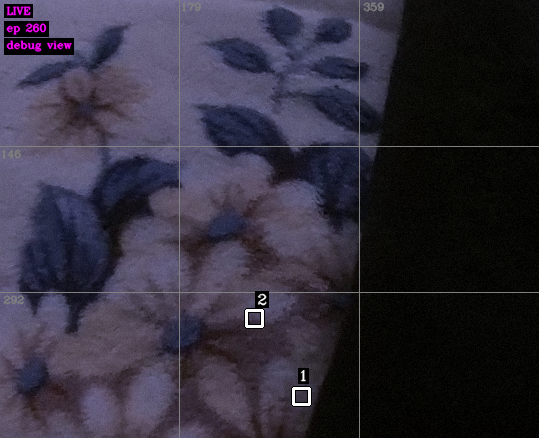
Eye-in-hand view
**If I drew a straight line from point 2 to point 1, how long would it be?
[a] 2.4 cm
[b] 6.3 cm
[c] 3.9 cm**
[a] 2.4 cm

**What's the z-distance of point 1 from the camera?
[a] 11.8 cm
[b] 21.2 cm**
[a] 11.8 cm

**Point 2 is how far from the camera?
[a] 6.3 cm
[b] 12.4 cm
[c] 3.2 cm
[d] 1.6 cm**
[b] 12.4 cm

